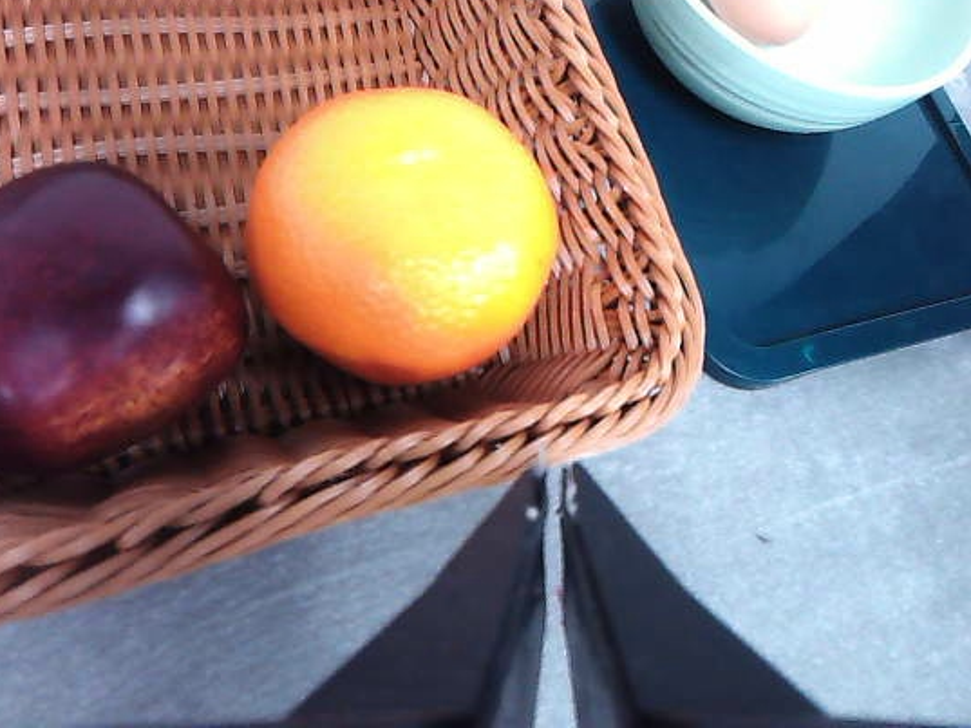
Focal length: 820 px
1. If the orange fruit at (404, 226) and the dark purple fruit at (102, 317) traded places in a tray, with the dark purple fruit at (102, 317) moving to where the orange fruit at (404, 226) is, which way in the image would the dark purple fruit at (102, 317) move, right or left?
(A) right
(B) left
A
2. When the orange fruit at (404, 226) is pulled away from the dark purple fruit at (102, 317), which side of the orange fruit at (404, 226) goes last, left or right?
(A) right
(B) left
B
